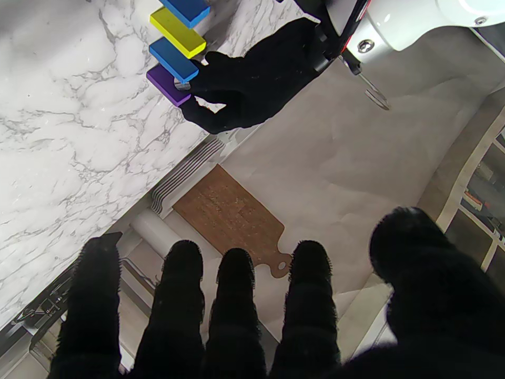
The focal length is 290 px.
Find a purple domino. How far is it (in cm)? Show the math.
Location: (167, 84)
Endpoints: (151, 68), (185, 102)
Span in the image = sqrt((185 - 151)^2 + (102 - 68)^2) = 48 px
Actual span ≈ 4.4 cm
Distance = focal length * actual span / span in the image = 290 * 4.4 / 48 = 26.6 cm
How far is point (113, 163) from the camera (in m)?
0.380
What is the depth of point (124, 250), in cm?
68.4
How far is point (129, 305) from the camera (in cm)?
64.8
